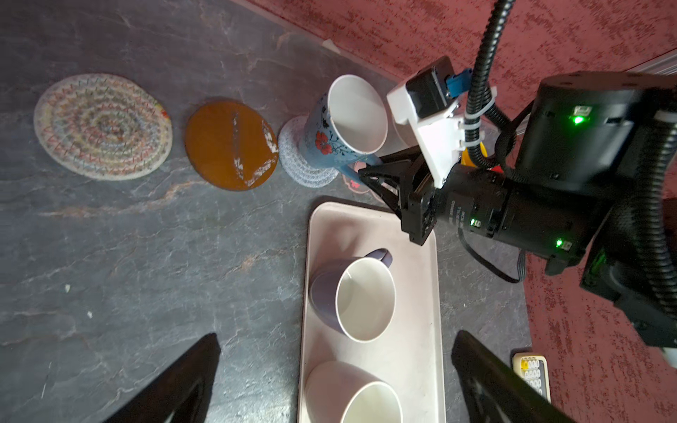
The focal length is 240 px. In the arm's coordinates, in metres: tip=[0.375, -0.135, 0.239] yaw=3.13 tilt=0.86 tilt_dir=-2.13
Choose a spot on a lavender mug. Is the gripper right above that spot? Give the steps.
Lavender mug: at (326, 292)
Spot straight below the gripper: (238, 296)
Offset right in the image ~ 0.083 m
Offset up in the image ~ 0.005 m
Image right, in the arm's axes = (cos(yaw), sin(yaw)) = (cos(3.13), sin(3.13)) = (-1.000, 0.012)
Image up, in the arm's axes = (-sin(yaw), cos(yaw)) = (-0.012, -1.000)
Move = offset right * image right + offset up * image up = 0.083 * (-1.000, 0.012) + 0.005 * (-0.012, -1.000) = (-0.083, -0.004) m
Target = tip + move = (0.375, -0.135) + (-0.083, -0.004) = (0.292, -0.139) m
Length of the move = sqrt((-0.083)**2 + (-0.004)**2) = 0.083 m
Lined up (within 0.02 m)? 0.083 >= 0.02, so no
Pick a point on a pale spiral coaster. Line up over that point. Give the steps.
Pale spiral coaster: at (293, 165)
Spot straight below the gripper: (238, 296)
Offset right in the image ~ 0.058 m
Offset up in the image ~ 0.166 m
Image right, in the arm's axes = (cos(yaw), sin(yaw)) = (cos(3.13), sin(3.13)) = (-1.000, 0.012)
Image up, in the arm's axes = (-sin(yaw), cos(yaw)) = (-0.012, -1.000)
Move = offset right * image right + offset up * image up = 0.058 * (-1.000, 0.012) + 0.166 * (-0.012, -1.000) = (-0.060, -0.165) m
Target = tip + move = (0.375, -0.135) + (-0.060, -0.165) = (0.315, -0.300) m
Length of the move = sqrt((-0.060)**2 + (-0.165)**2) = 0.176 m
Lined up already (within 0.02 m)? 0.176 >= 0.02, so no
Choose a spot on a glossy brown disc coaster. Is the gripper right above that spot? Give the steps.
Glossy brown disc coaster: at (227, 146)
Spot straight below the gripper: (238, 296)
Offset right in the image ~ -0.030 m
Offset up in the image ~ 0.169 m
Image right, in the arm's axes = (cos(yaw), sin(yaw)) = (cos(3.13), sin(3.13)) = (-1.000, 0.012)
Image up, in the arm's axes = (-sin(yaw), cos(yaw)) = (-0.012, -1.000)
Move = offset right * image right + offset up * image up = -0.030 * (-1.000, 0.012) + 0.169 * (-0.012, -1.000) = (0.028, -0.169) m
Target = tip + move = (0.375, -0.135) + (0.028, -0.169) = (0.403, -0.304) m
Length of the move = sqrt(0.028**2 + (-0.169)**2) = 0.171 m
Lined up (within 0.02 m)? 0.171 >= 0.02, so no
